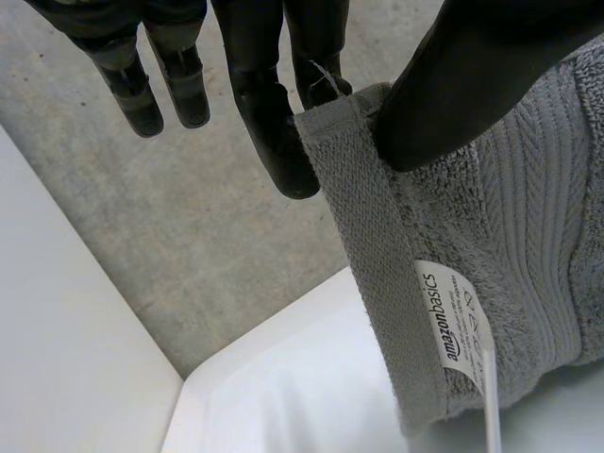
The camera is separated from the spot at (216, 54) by 62.1 centimetres.
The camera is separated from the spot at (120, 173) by 61.0 centimetres.
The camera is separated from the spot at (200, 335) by 64.8 centimetres.
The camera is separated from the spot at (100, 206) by 60.9 centimetres.
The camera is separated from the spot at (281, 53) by 63.6 centimetres.
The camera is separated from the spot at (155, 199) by 62.2 centimetres.
